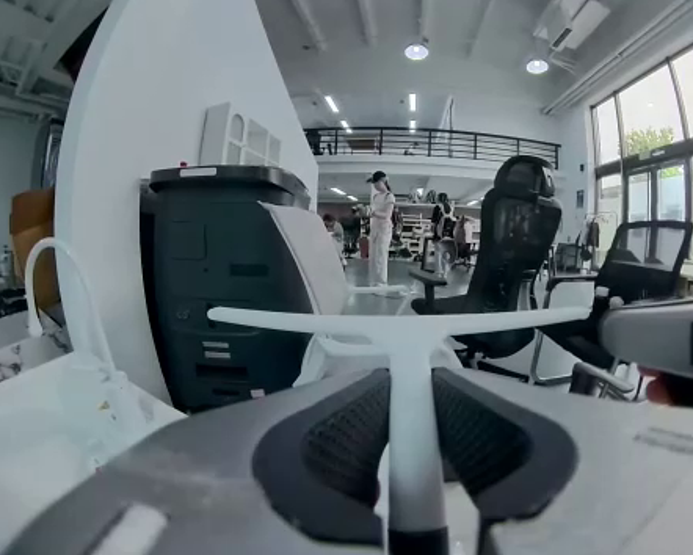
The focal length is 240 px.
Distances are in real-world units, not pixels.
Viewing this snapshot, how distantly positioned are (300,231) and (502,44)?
6.171 m

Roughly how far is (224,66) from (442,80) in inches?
188.43

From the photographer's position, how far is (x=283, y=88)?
2.625 metres

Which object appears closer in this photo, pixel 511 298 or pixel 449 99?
pixel 511 298

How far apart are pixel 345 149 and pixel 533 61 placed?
4.754m

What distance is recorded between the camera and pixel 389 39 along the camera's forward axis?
12.109ft

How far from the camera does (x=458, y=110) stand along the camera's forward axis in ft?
13.958

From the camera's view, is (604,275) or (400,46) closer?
(604,275)

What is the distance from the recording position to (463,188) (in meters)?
4.944

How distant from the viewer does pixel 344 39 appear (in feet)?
12.893

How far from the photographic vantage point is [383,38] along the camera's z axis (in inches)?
145.43

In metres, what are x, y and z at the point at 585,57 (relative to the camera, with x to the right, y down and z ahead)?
(4.494, -4.356, 1.914)

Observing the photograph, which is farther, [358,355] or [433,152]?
[433,152]

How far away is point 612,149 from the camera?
2482mm

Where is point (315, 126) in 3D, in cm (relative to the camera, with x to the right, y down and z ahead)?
(-93.2, -383.5, 544.6)

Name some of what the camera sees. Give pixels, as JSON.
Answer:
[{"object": "squeegee", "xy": [409, 328]}]

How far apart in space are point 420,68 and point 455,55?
0.885m

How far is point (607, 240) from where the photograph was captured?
2.914 meters
